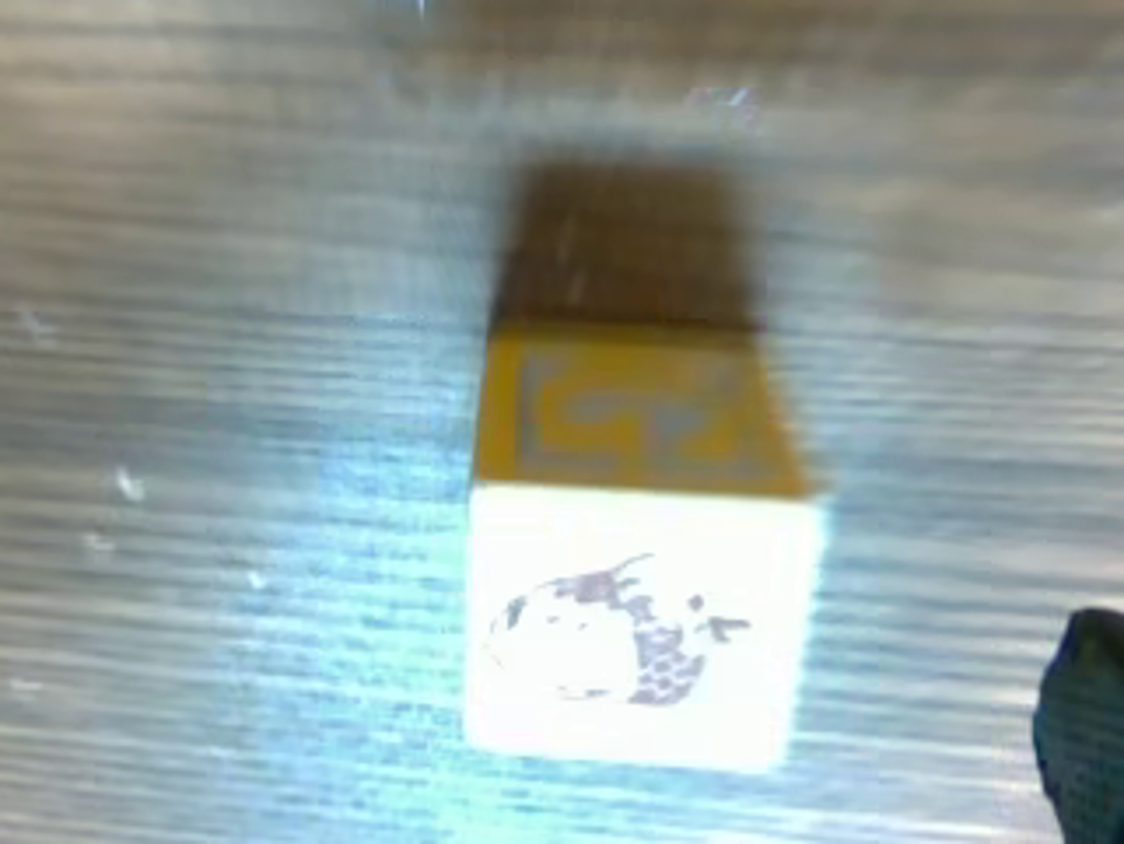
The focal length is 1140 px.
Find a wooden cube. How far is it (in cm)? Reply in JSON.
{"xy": [646, 495], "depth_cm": 10.0}
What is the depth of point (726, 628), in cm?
10.3
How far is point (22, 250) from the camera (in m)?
0.129
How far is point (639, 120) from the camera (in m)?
0.116
